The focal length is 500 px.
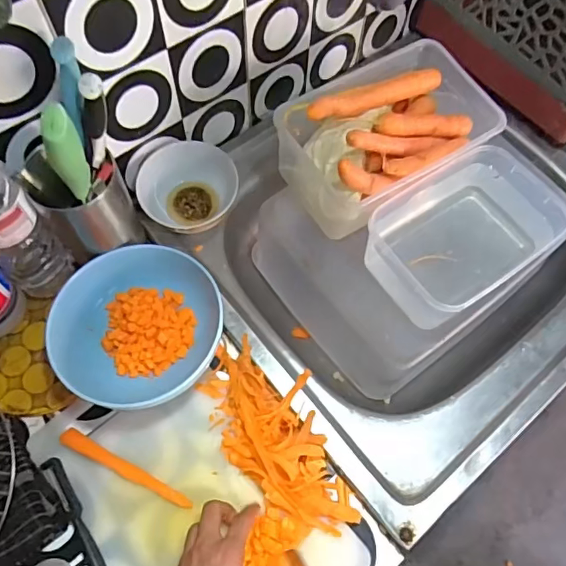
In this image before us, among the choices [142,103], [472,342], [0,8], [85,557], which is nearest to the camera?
[0,8]

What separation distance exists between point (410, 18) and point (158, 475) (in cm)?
70.0

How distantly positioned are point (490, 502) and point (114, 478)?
41.40 inches

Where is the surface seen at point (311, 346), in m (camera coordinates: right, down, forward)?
(0.038, 0.087, 0.675)

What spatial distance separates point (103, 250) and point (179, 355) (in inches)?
5.59

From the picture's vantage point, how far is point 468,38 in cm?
68.3

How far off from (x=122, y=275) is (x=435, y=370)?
41.1 cm

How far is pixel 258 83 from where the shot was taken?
63.1 centimetres

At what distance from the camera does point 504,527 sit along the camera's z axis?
1.213 m

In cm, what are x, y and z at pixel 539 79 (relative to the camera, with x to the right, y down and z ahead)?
(33.0, -26.2, 63.8)

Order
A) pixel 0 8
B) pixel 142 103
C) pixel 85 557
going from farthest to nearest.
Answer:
pixel 142 103, pixel 85 557, pixel 0 8

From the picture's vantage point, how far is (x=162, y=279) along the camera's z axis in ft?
1.804

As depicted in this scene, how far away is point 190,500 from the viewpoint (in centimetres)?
50.3

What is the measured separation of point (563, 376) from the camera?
0.549m

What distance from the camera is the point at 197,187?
24.26 inches

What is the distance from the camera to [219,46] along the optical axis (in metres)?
0.543

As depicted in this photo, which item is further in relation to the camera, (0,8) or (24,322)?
(24,322)

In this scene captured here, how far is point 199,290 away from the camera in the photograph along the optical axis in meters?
0.554

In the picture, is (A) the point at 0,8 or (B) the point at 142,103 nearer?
(A) the point at 0,8

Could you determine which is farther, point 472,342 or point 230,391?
point 472,342

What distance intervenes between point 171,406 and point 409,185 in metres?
0.350

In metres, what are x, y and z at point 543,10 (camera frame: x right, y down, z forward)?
(0.307, -0.321, 0.585)

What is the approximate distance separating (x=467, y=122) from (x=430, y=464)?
0.382 meters
